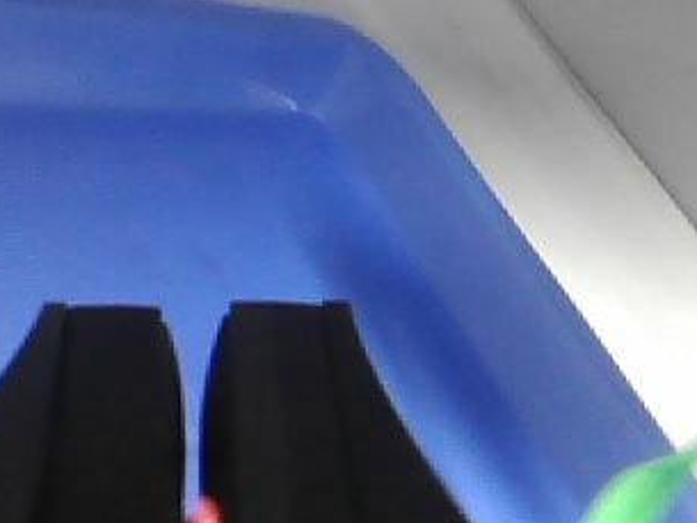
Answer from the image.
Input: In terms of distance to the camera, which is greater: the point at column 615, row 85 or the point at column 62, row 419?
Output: the point at column 615, row 85
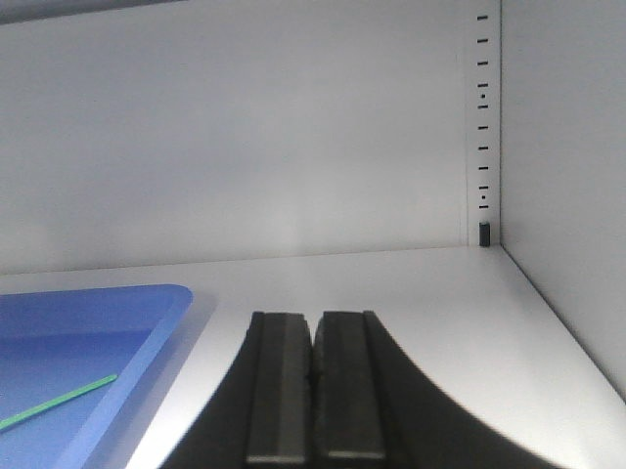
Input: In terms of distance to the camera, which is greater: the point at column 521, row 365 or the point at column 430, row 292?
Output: the point at column 430, row 292
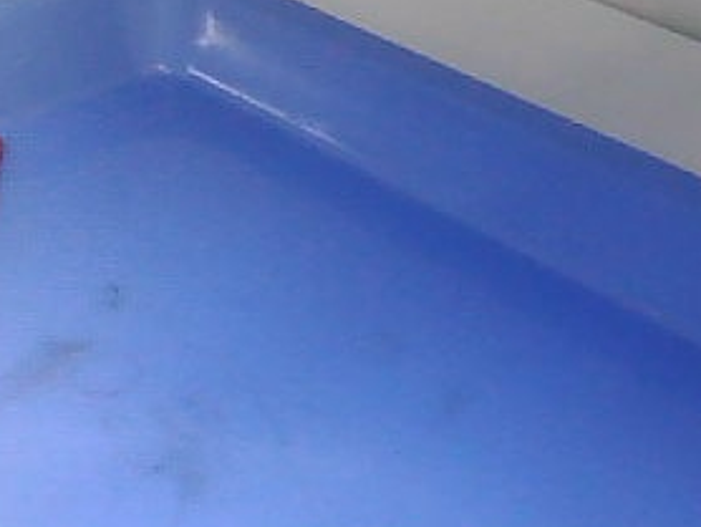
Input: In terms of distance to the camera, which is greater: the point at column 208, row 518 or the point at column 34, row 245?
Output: the point at column 34, row 245
